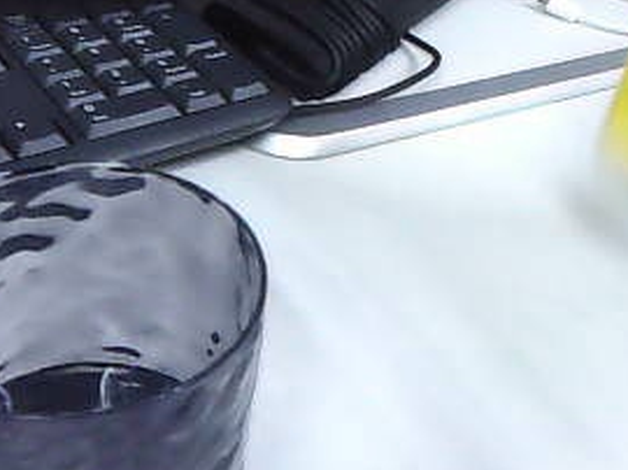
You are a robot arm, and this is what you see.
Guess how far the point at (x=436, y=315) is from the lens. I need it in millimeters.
Approx. 366 mm

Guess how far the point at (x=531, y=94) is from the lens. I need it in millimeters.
Approx. 482 mm

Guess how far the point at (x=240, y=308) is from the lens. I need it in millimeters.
Approx. 242 mm

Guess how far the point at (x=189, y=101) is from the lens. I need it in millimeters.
Approx. 406 mm

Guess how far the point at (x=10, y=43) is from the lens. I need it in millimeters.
Approx. 428 mm

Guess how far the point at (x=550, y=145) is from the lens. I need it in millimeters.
Approx. 459 mm

